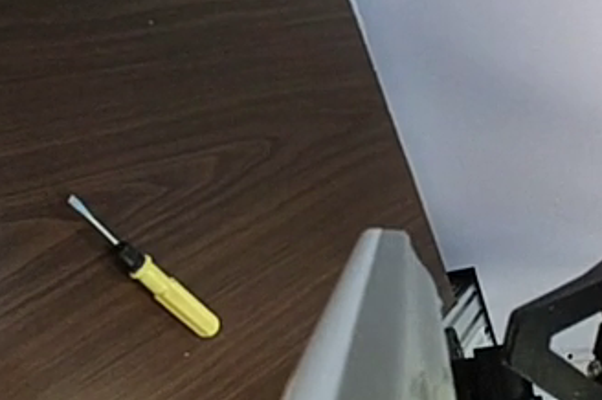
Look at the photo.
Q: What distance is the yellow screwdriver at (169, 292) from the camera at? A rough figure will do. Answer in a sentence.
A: It's about 41 centimetres away.
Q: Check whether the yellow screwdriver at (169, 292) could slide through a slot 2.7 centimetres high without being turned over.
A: Yes
